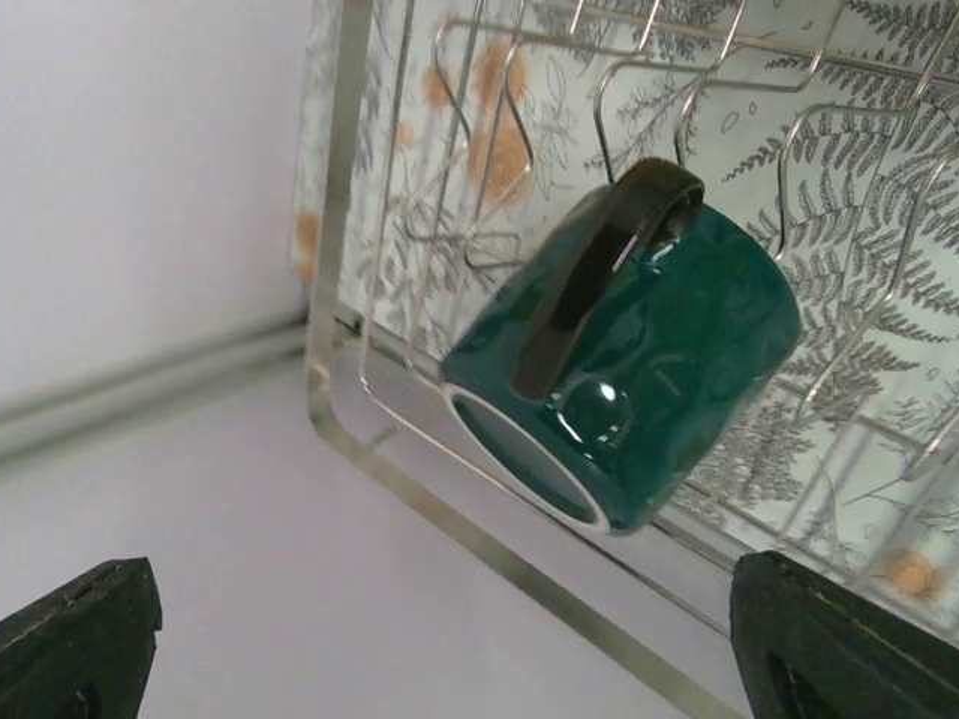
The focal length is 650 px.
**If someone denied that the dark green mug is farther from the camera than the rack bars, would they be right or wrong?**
right

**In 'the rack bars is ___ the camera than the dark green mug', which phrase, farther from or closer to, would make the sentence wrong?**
closer to

